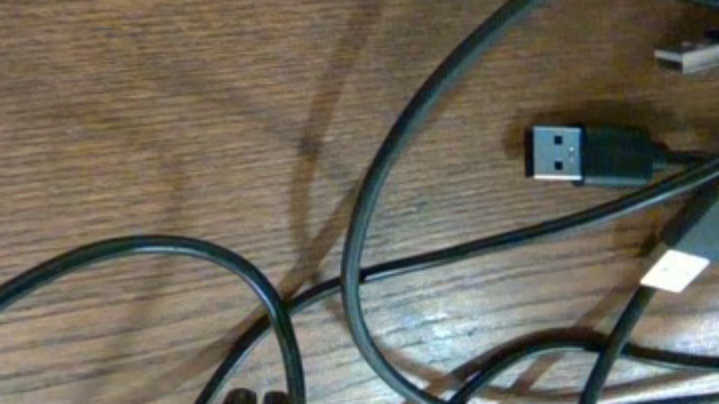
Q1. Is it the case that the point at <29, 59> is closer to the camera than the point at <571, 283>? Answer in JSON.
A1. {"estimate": true}

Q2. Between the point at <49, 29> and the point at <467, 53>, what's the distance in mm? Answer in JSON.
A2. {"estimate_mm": 87}

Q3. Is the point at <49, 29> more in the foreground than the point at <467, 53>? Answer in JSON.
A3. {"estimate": true}

